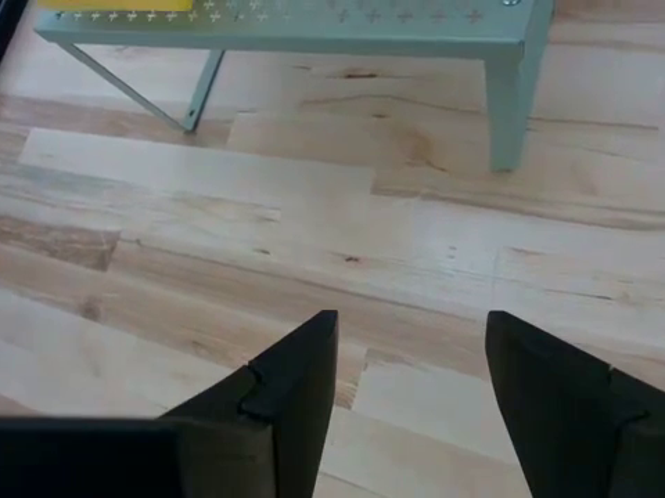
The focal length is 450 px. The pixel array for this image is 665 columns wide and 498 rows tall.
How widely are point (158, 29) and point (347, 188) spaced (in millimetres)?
162

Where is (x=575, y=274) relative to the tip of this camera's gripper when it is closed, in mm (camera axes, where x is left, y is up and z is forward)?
(-135, 3, 167)

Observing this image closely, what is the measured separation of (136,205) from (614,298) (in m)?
0.403

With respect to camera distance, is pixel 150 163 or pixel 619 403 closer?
pixel 619 403

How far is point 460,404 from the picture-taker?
11.12 inches

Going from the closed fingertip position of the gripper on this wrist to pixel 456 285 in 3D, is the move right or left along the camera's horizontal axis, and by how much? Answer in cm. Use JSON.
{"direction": "right", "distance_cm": 6.5}

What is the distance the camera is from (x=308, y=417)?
0.250 feet

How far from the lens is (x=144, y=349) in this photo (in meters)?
0.391

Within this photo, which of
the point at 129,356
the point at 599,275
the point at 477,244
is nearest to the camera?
the point at 599,275

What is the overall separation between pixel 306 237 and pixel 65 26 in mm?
211

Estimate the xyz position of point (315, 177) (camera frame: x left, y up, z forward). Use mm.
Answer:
(13, 58, 369)

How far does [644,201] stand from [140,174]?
42.2 cm

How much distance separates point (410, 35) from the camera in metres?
0.204

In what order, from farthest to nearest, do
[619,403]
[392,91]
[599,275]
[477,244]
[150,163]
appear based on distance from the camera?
1. [150,163]
2. [392,91]
3. [477,244]
4. [599,275]
5. [619,403]

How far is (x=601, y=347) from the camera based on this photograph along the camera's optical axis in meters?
0.258

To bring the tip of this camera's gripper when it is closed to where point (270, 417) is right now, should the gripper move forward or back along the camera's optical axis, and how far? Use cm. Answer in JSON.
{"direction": "back", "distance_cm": 4.8}

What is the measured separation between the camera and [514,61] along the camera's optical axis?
19.5 centimetres

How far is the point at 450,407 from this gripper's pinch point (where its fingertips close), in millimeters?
203

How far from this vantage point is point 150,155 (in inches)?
17.67

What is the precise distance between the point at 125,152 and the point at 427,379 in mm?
364

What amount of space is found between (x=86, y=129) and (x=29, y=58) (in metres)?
0.165

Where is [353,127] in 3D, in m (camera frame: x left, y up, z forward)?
(-0.018, 0.098, 0.368)

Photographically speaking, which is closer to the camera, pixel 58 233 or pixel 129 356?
pixel 129 356

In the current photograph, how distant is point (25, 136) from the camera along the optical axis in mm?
534

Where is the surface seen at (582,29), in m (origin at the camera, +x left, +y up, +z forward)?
(-0.183, 0.161, 0.314)

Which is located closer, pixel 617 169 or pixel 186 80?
pixel 617 169

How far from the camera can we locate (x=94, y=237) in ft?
1.472
